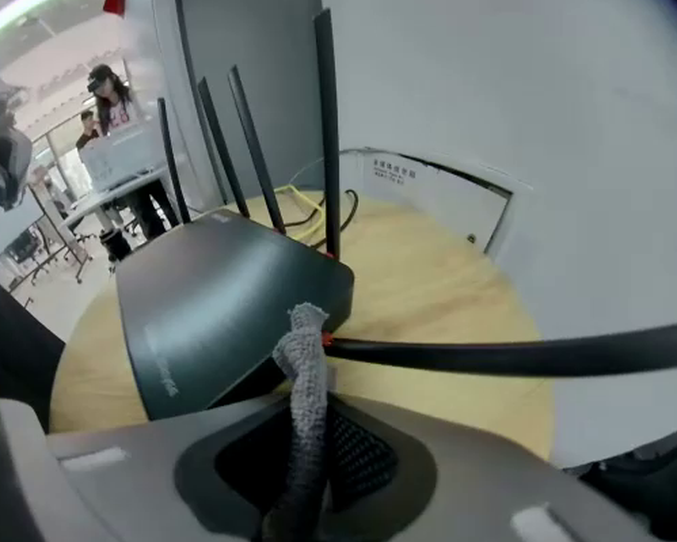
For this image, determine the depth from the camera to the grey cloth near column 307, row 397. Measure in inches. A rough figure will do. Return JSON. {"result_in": 3}
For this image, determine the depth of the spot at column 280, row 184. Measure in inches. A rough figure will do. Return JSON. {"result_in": 23}
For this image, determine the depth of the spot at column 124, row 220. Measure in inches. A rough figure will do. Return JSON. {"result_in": 81}
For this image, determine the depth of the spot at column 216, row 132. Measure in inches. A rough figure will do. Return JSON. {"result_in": 8}
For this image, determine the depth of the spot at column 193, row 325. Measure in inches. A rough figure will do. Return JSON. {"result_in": 5}
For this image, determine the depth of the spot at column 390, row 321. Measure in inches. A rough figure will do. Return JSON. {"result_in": 7}
